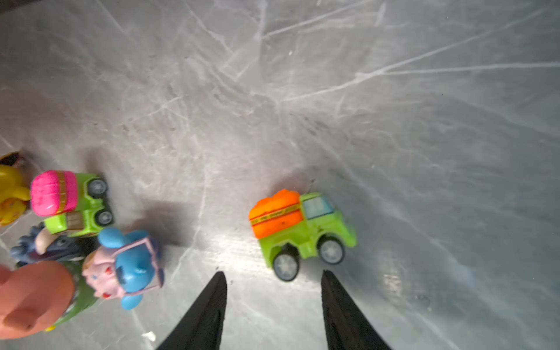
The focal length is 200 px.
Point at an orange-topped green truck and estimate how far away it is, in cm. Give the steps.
Position in the image: (300, 227)
Endpoints: (261, 246), (342, 213)
Size in the image = sqrt((342 - 261)^2 + (246 - 213)^2) = 87 px
Physical size ≈ 4.2 cm
Distance from the camera = focal length * physical size / size in the image = 200 * 4.2 / 87 = 9.7 cm
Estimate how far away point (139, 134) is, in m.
0.15
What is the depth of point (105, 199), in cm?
16.4
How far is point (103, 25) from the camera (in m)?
0.16
